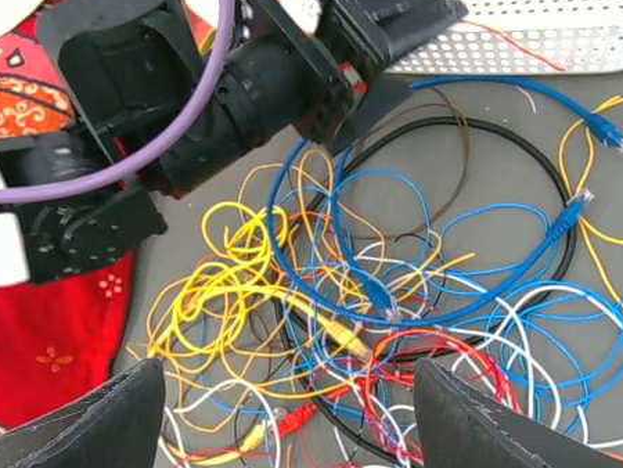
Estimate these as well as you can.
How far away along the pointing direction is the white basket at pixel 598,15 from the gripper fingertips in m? 0.300
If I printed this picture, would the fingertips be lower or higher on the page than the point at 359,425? higher
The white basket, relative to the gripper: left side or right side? right
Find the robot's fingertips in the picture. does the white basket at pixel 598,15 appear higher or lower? higher
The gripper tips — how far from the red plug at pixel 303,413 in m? 0.294
